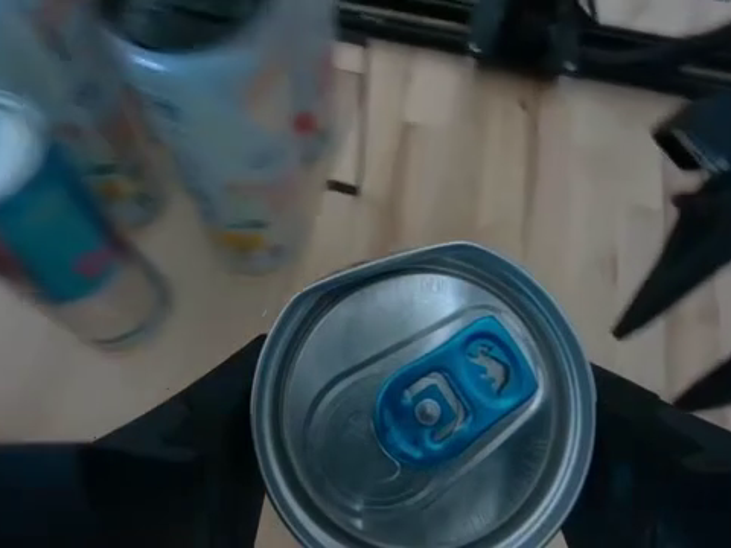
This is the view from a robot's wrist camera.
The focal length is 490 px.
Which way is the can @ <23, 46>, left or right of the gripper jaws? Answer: left
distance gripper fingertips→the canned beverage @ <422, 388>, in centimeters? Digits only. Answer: 3.2
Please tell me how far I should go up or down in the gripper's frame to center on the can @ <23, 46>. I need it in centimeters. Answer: up 7.5
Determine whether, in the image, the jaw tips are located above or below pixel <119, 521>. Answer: above
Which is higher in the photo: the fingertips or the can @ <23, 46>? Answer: the can @ <23, 46>
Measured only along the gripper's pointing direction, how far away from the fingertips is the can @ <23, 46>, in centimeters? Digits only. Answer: 9.9
